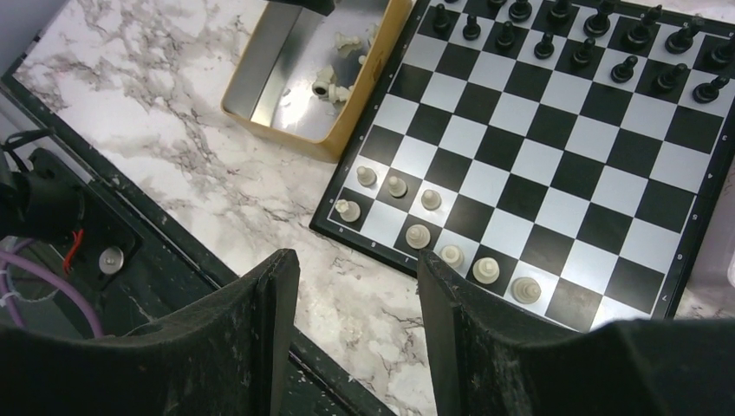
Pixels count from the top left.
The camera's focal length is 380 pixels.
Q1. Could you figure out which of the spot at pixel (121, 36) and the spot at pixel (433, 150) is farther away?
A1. The spot at pixel (121, 36)

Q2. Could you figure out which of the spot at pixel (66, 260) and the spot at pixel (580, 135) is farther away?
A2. The spot at pixel (66, 260)

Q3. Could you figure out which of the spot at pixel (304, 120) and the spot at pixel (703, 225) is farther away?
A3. The spot at pixel (304, 120)

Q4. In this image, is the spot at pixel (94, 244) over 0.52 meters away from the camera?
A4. Nope

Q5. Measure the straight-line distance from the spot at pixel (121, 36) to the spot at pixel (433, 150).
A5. Approximately 0.417 meters

